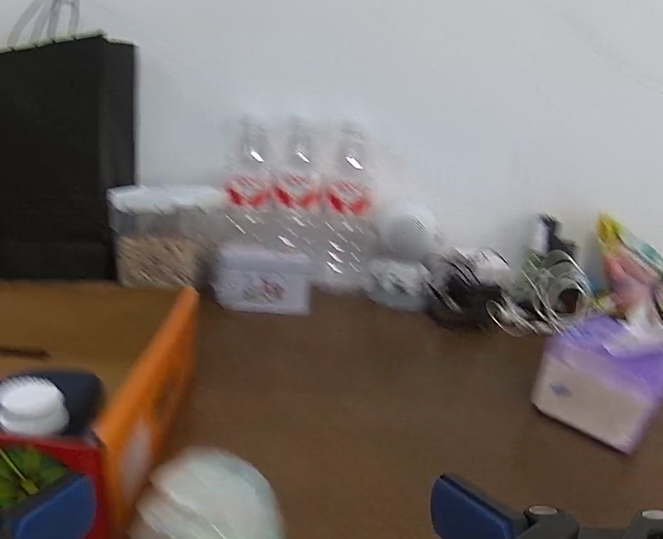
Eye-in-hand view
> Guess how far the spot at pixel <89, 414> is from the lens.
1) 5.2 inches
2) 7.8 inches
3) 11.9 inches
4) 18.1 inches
3)
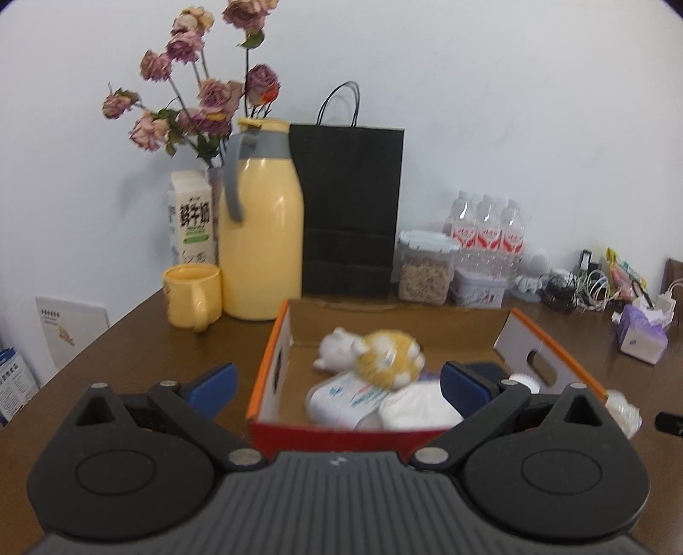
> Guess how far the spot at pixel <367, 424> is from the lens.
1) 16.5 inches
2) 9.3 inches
2)
